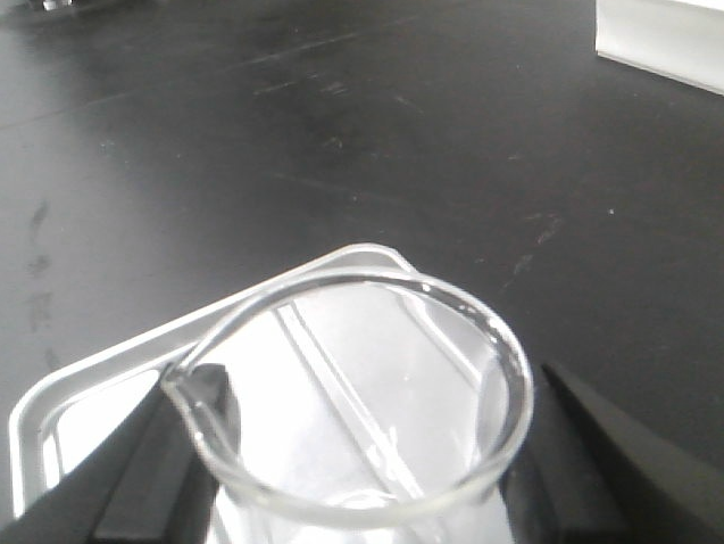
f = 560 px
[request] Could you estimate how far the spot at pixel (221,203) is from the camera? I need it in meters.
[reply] 0.302
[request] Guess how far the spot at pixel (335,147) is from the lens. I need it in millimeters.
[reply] 344
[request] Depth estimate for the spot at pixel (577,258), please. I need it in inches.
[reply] 9.8
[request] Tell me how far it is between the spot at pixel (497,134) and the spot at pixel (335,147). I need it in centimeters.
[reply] 9.9
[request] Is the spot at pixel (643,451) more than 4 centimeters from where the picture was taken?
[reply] Yes
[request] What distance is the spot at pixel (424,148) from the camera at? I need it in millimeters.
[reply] 335
